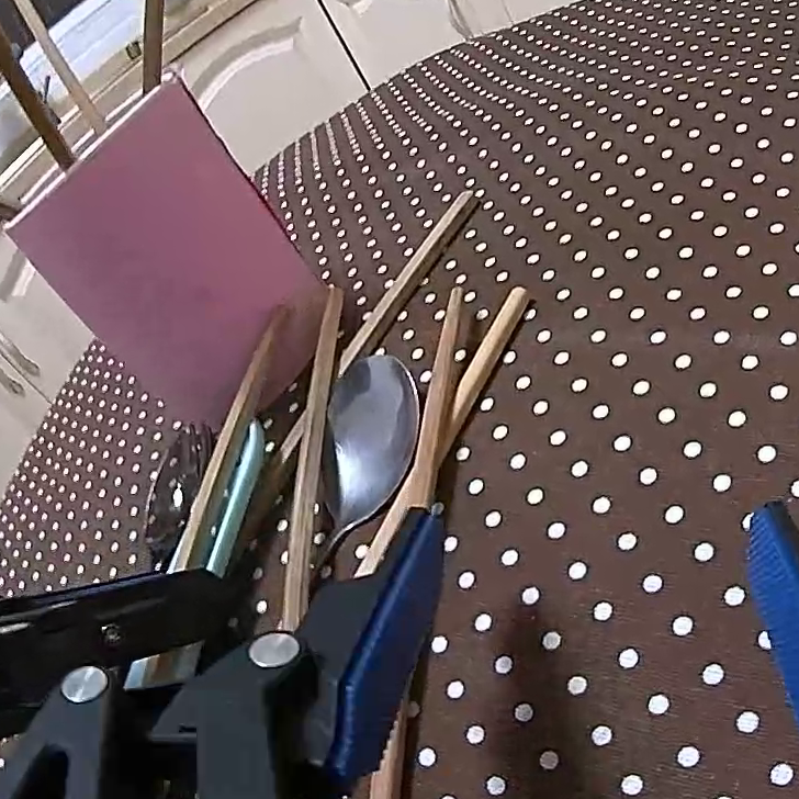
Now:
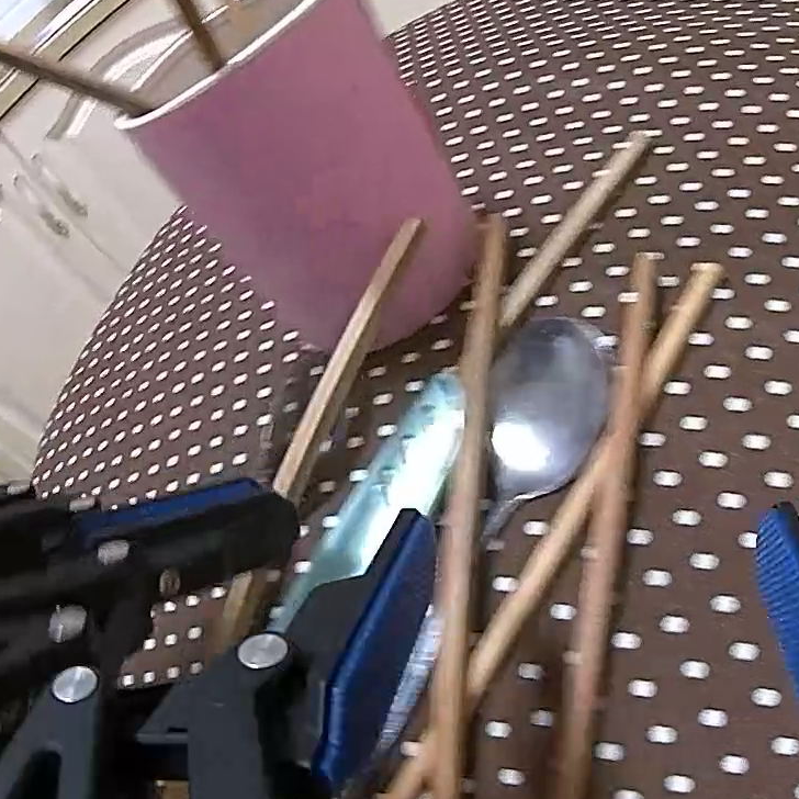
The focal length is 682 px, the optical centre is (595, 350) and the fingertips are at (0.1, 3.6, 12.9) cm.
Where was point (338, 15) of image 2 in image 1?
[173, 110]
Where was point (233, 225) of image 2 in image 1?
[101, 314]
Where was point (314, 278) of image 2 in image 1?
[183, 363]
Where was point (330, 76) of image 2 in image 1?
[173, 168]
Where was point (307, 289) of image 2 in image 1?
[177, 372]
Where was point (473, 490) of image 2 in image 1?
[311, 526]
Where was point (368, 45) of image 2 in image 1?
[204, 135]
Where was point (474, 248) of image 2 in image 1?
[318, 317]
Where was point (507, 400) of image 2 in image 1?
[338, 440]
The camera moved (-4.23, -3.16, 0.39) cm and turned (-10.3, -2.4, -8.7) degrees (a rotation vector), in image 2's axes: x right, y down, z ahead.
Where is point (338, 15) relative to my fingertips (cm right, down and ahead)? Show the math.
Same point in image 1: (173, 110)
Lens distortion: too large to triangulate
Depth by eye: about 14.8 cm
Right of the camera: about -6.5 cm
Down from the camera: about -8.4 cm
Offset = (right, down, depth) - fingertips = (-6.5, -8.4, 14.8) - (0.1, 3.6, 12.9) = (-6.6, -12.0, 1.9) cm
Is that point where the fingertips would close? no
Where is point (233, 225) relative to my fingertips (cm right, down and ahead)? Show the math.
Same point in image 1: (101, 314)
Lens distortion: too large to triangulate
Depth by eye: about 17.2 cm
Right of the camera: about -10.3 cm
Down from the camera: about -3.5 cm
Offset = (right, down, depth) - fingertips = (-10.3, -3.5, 17.2) - (0.1, 3.6, 12.9) = (-10.4, -7.1, 4.3) cm
Is that point where the fingertips would close? no
